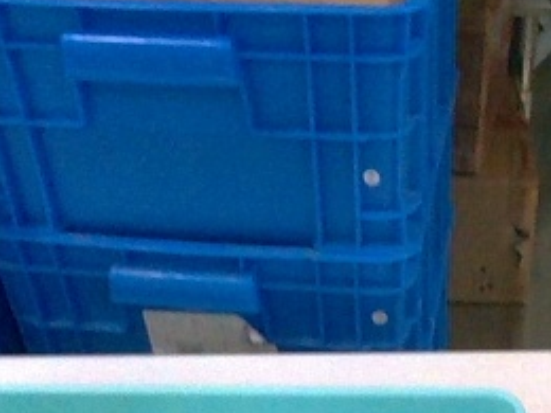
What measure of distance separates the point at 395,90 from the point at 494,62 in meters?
0.549

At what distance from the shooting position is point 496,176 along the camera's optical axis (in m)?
0.970

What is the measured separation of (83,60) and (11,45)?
0.052m

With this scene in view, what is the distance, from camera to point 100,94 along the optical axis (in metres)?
0.564

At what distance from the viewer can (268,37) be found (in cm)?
52.2

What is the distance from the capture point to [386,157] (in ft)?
1.776

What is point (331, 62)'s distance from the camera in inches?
20.49

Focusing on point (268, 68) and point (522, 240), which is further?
point (522, 240)

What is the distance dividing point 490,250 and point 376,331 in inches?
17.80

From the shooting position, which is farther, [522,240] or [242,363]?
[522,240]

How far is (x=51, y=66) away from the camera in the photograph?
0.565 meters

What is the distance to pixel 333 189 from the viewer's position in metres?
0.557

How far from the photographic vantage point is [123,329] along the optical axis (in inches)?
25.34

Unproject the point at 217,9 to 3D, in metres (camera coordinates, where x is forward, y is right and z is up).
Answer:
(0.522, -0.031, 0.110)

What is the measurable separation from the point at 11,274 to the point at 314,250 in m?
0.222

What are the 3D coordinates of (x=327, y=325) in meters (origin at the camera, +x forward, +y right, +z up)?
(0.596, 0.035, -0.084)

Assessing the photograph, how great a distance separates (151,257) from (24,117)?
0.381ft

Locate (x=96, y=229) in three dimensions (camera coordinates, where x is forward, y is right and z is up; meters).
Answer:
(0.612, -0.120, -0.019)

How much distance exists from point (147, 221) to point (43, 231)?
0.074 meters

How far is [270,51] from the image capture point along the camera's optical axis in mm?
525
